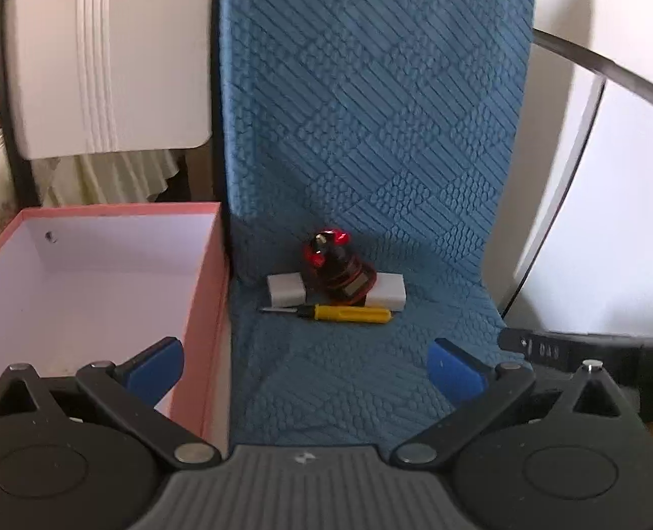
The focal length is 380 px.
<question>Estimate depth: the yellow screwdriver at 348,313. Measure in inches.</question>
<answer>Estimated at 18.0 in.</answer>
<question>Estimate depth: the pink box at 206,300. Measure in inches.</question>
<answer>Estimated at 14.0 in.</answer>
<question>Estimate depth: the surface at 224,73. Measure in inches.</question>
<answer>Estimated at 13.1 in.</answer>
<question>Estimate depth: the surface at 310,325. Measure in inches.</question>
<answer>Estimated at 18.0 in.</answer>
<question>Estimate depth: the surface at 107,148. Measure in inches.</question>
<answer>Estimated at 15.8 in.</answer>
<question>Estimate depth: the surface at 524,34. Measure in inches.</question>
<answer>Estimated at 13.2 in.</answer>
